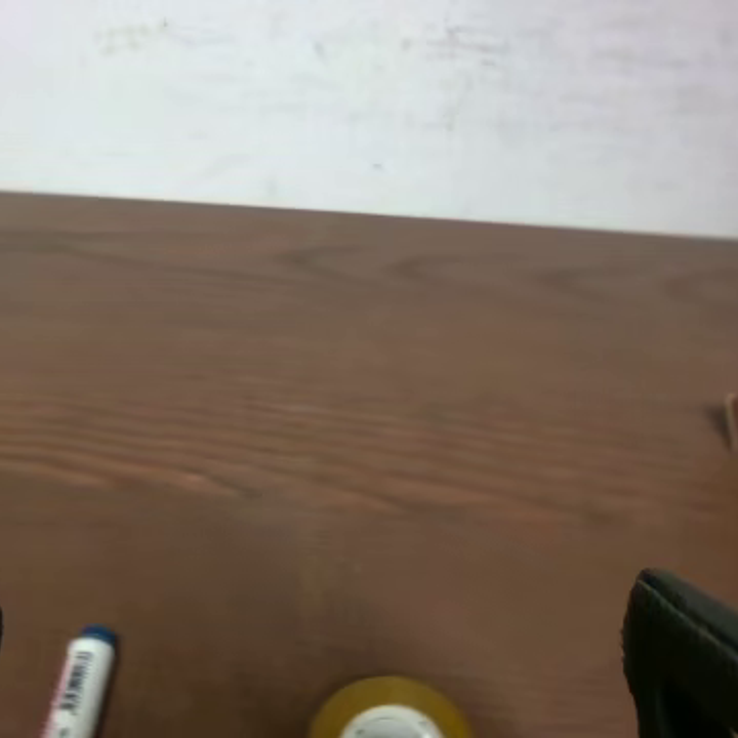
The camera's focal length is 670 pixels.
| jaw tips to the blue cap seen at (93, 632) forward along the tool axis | 10.2 cm |
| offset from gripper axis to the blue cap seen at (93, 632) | 7.4 cm left; 11.8 cm down |
